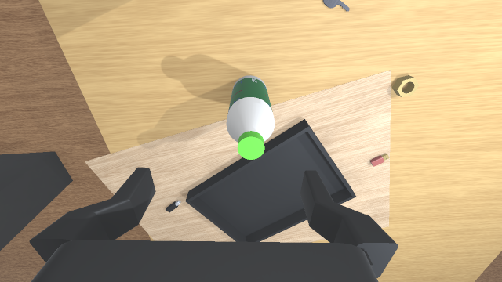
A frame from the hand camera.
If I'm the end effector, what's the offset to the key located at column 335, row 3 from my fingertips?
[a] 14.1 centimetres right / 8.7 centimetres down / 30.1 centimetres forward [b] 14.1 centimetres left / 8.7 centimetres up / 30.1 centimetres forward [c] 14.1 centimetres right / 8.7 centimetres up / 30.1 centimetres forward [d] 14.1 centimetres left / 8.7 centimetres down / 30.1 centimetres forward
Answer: [c]
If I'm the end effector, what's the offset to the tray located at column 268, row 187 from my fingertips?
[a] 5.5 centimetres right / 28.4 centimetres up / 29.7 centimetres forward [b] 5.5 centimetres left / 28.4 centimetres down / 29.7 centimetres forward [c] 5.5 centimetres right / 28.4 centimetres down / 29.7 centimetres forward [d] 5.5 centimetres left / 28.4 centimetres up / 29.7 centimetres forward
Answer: [c]
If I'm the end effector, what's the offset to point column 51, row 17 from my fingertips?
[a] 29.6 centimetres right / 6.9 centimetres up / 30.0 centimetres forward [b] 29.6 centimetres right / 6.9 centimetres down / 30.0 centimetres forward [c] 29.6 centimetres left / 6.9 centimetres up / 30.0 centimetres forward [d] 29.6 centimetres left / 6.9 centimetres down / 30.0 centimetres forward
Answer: [c]
